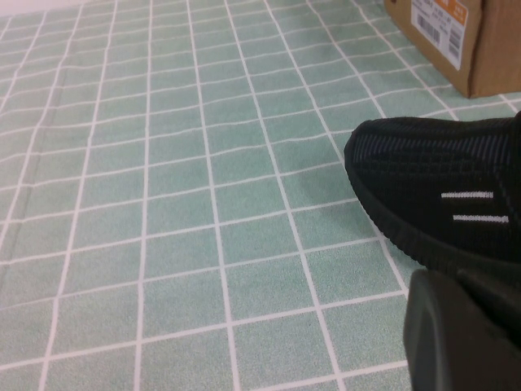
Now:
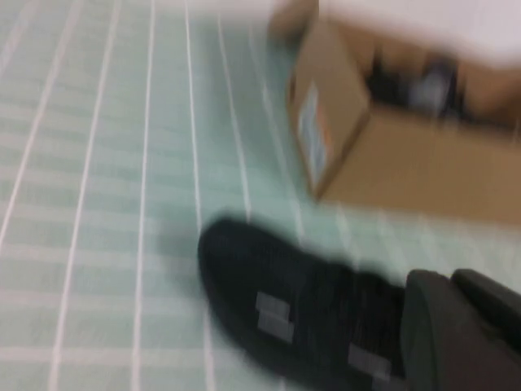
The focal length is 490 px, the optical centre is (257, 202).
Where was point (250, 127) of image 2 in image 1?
[359, 50]
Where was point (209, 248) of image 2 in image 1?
[360, 158]
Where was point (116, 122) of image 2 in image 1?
[218, 93]
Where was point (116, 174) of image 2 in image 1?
[234, 135]
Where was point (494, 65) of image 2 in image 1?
out of view
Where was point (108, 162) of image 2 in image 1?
[223, 128]
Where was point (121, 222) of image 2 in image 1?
[254, 175]
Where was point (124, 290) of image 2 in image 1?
[281, 236]
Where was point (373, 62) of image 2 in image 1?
out of view
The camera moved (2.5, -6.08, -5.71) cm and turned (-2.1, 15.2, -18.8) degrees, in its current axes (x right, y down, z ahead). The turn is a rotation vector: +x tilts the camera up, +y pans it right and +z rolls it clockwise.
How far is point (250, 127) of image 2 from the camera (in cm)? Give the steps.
Match in image 1: (359, 50)
Lens distortion: small
With the camera's turn undone = (359, 50) rotated by (2.1, -15.2, 18.8) degrees = (276, 55)
Disparity in y = 55 - 127 = -72 px
Pixels from centre = 55 - 202 = -147 px
Depth = (focal length * move down - pixels from centre * move ahead) / disparity = (490 * (-6.08) - (-147) * (-5.71)) / (-72) = (-2979.2 - 839.37) / (-72) = -3818.57 / (-72) = 53.0 cm
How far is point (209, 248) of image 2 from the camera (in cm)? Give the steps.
Match in image 1: (360, 158)
Lens distortion: small
With the camera's turn undone = (360, 158) rotated by (2.1, -15.2, 18.8) degrees = (242, 155)
Disparity in y = 155 - 248 = -93 px
Pixels from centre = 155 - 202 = -47 px
Depth = (focal length * move down - pixels from centre * move ahead) / disparity = (490 * (-6.08) - (-47) * (-5.71)) / (-93) = (-2979.2 - 268.37) / (-93) = -3247.57 / (-93) = 34.9 cm
